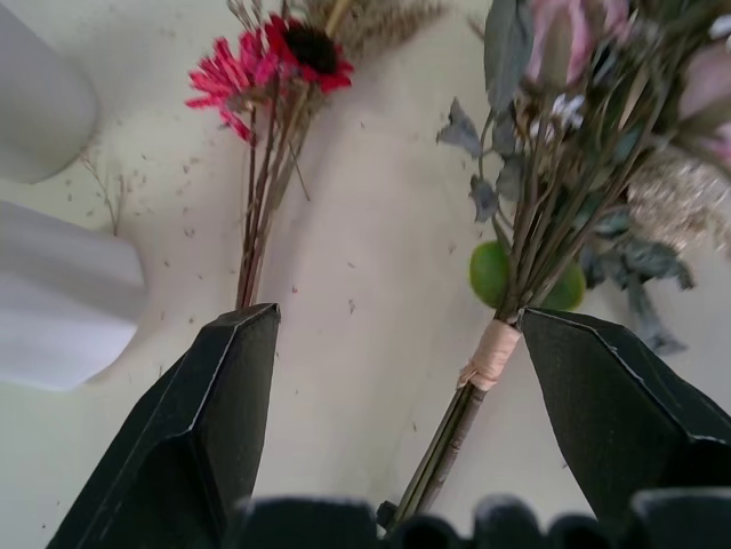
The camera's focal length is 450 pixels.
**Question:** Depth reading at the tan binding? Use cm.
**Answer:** ~16.5 centimeters.

